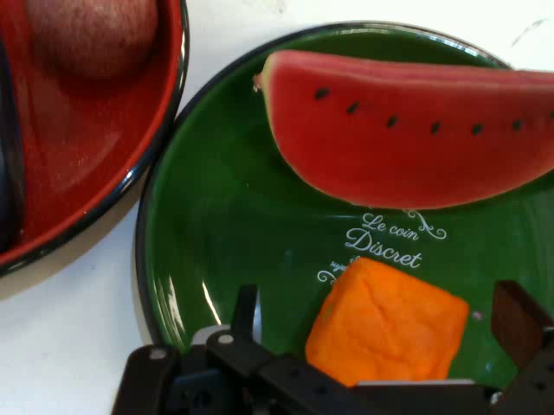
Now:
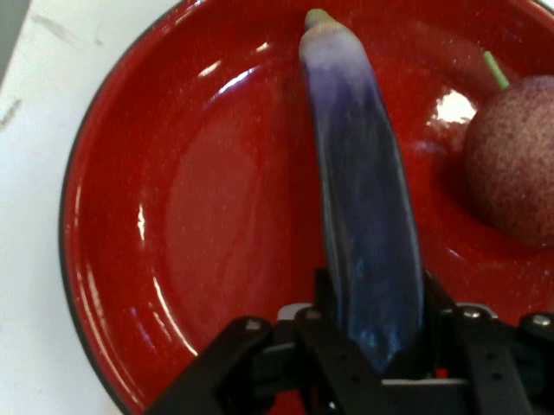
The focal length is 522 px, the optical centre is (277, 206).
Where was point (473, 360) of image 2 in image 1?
on the gripper
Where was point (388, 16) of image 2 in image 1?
out of view
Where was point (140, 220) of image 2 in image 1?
out of view
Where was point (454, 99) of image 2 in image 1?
out of view
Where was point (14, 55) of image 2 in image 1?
out of view
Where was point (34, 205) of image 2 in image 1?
out of view
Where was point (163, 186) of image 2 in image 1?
out of view
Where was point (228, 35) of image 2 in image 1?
out of view
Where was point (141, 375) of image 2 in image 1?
out of view
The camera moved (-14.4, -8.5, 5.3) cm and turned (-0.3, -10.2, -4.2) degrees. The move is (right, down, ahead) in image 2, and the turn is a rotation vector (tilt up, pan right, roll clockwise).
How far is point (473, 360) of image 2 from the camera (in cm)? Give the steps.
Match in image 1: it moves with the camera, so can't triangulate
Depth ≈ 10.9 cm
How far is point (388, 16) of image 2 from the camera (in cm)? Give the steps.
Match in image 1: out of view, so can't triangulate
Depth ≈ 26.1 cm
